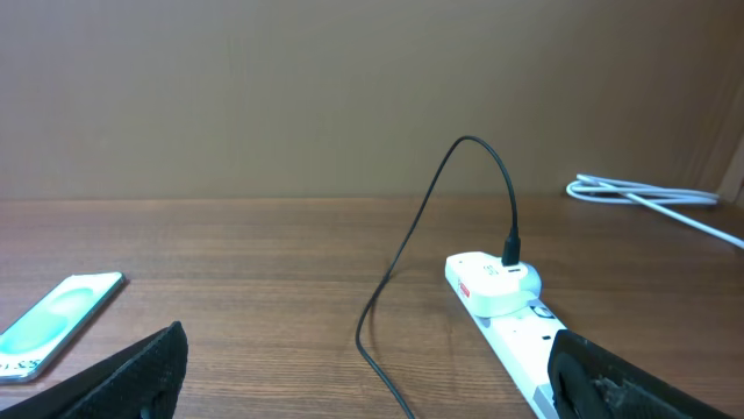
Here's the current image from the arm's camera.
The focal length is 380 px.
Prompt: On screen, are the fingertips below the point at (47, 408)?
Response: no

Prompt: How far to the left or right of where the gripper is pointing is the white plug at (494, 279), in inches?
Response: right by 4.2in

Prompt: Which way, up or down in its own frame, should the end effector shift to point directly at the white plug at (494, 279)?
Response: down

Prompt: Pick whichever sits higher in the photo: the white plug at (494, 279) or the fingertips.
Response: the white plug at (494, 279)

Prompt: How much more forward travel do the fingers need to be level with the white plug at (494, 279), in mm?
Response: 199mm

